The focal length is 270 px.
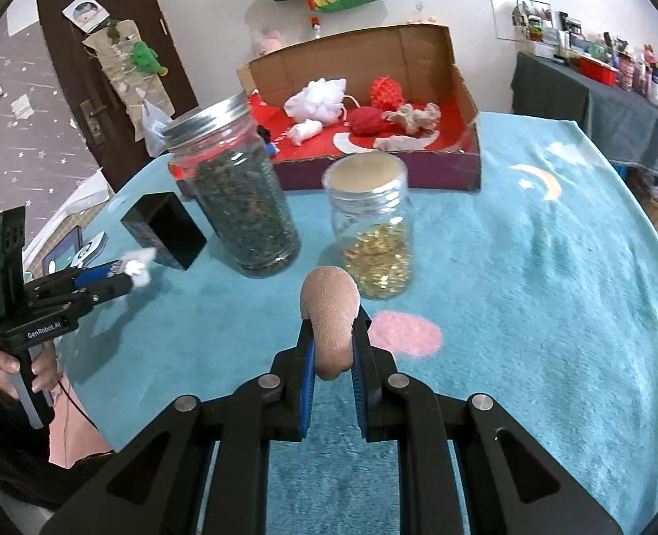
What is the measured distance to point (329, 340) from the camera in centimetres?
10.0

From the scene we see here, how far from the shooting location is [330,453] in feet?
0.368

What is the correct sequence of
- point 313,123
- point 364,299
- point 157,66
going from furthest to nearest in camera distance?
1. point 157,66
2. point 313,123
3. point 364,299

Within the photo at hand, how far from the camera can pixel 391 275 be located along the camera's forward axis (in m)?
0.154

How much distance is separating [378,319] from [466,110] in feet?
0.721

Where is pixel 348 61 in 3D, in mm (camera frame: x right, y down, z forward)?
(30, -330, 350)

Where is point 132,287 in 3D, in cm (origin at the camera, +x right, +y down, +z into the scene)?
(-17.2, 1.9, 19.5)

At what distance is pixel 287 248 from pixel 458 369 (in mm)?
140

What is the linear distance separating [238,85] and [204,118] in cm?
158.6

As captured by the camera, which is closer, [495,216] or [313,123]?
[495,216]

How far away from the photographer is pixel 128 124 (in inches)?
39.91

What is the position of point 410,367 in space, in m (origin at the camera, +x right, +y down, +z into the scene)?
(0.043, 0.053, 0.133)

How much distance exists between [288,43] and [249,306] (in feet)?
4.606

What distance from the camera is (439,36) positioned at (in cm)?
26.8

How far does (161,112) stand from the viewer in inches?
42.50

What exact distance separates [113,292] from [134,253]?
0.057 m

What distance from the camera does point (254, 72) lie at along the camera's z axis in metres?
0.403

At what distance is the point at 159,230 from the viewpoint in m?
0.204

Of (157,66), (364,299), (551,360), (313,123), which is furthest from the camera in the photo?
(157,66)

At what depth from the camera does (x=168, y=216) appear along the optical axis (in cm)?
21.0

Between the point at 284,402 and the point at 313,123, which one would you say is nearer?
the point at 284,402

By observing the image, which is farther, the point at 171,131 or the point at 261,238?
the point at 261,238

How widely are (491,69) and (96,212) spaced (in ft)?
6.330
